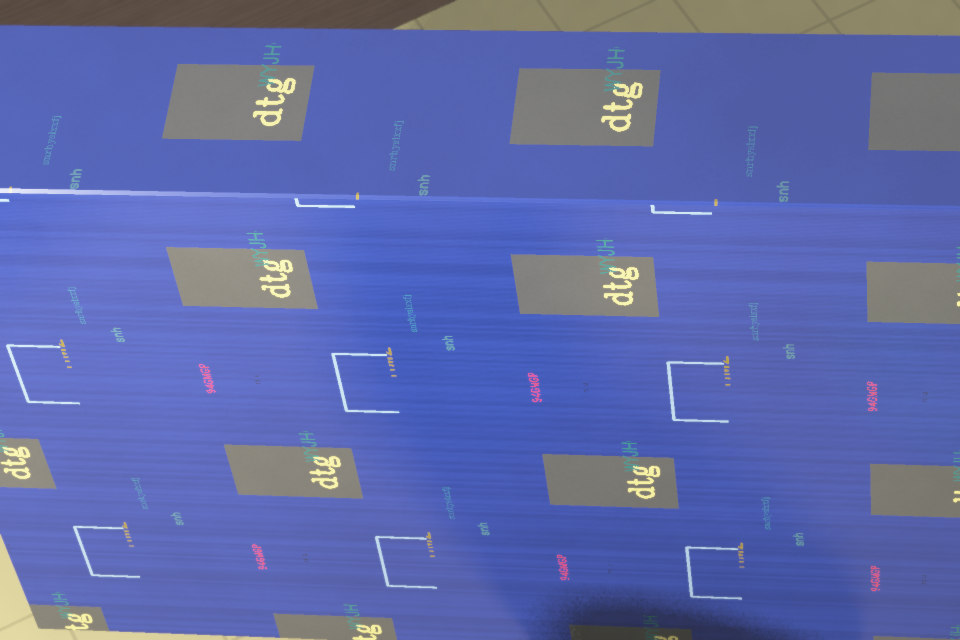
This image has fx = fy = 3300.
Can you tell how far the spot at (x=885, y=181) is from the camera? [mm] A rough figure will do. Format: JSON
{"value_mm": 797}

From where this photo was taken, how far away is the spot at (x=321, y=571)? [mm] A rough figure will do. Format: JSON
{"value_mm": 954}

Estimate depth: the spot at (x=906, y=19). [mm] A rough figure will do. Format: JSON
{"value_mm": 1109}

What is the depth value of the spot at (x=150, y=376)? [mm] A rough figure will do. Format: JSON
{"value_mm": 884}

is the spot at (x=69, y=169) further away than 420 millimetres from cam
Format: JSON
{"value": true}

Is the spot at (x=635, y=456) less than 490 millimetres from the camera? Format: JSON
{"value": false}

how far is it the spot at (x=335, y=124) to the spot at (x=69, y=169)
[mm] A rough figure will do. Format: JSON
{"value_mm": 68}

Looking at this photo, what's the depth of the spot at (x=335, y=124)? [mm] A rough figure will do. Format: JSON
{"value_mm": 826}

